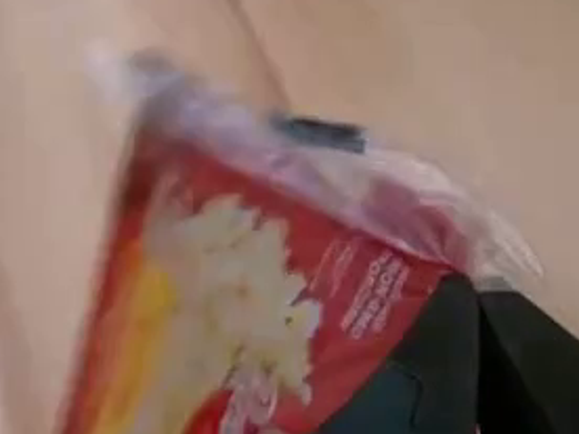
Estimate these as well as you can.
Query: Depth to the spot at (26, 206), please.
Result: 275 mm.
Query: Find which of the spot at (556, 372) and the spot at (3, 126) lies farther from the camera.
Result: the spot at (3, 126)
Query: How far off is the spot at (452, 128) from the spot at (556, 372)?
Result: I get 138 mm.
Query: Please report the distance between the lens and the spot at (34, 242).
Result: Approximately 268 mm.
